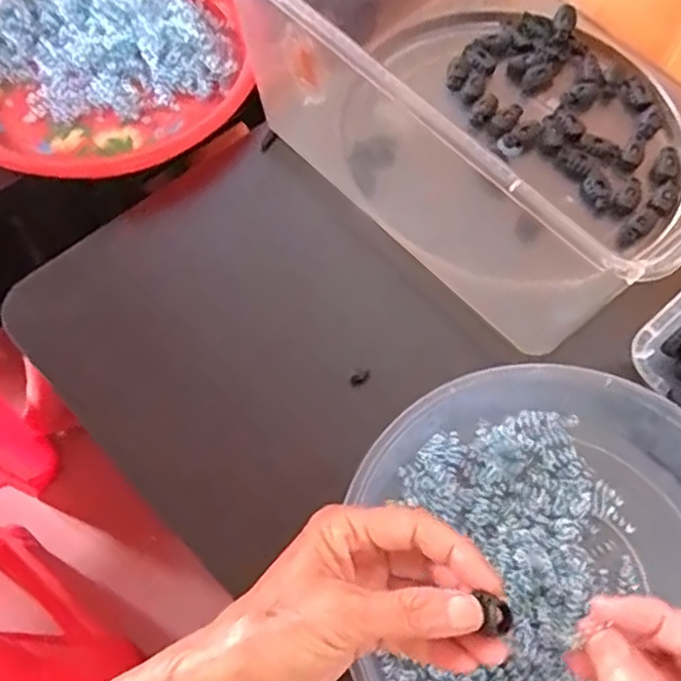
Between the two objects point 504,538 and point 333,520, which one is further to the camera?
point 504,538

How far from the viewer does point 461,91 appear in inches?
20.91

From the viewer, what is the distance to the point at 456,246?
1.582 feet

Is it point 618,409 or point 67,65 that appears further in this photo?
point 67,65

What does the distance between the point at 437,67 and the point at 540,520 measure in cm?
35.2

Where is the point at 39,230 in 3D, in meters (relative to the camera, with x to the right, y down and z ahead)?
(-0.281, -0.101, 0.649)

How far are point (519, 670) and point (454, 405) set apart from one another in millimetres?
142

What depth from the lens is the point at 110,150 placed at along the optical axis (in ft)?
1.59

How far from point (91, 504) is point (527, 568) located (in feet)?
3.29

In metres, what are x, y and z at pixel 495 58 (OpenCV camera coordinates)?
(0.121, -0.218, 0.556)

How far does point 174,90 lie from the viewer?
51.3 centimetres

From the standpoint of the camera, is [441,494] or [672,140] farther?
[672,140]

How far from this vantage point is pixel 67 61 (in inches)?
20.34

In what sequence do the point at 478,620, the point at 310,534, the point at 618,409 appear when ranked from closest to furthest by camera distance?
1. the point at 478,620
2. the point at 310,534
3. the point at 618,409

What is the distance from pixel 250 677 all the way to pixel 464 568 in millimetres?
95

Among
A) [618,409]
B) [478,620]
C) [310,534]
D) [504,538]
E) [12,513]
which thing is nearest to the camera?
[478,620]

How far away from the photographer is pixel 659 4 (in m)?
0.52

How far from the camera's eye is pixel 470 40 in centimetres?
55.1

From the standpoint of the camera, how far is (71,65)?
515mm

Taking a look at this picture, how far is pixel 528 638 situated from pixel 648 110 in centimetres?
40.1

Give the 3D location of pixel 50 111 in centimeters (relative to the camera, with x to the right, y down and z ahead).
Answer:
(-20.5, -16.0, 49.9)

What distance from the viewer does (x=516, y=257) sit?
0.48 meters
